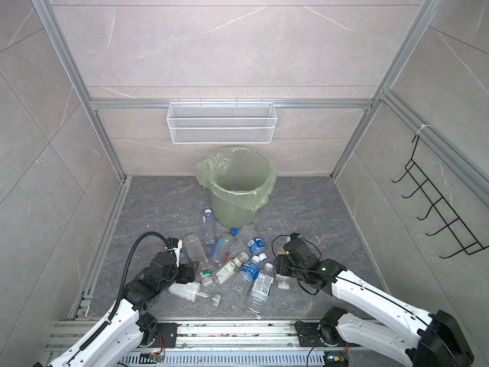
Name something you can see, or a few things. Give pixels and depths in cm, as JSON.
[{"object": "purple Ganten water bottle", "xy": [209, 222], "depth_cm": 102.8}, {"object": "grey mesh waste bin", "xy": [232, 215], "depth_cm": 97.1}, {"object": "black wire hook rack", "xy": [422, 182], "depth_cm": 73.9}, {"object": "green plastic bin liner", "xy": [238, 174], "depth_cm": 98.1}, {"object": "clear bottle blue cap", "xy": [224, 243], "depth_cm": 95.7}, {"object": "white wire mesh shelf", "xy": [197, 126], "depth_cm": 95.2}]
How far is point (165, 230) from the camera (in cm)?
102.2
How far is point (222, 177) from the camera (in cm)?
102.1
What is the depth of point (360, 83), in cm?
88.9
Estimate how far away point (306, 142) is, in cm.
109.6
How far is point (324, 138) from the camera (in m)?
1.090
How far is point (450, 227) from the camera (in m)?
0.653
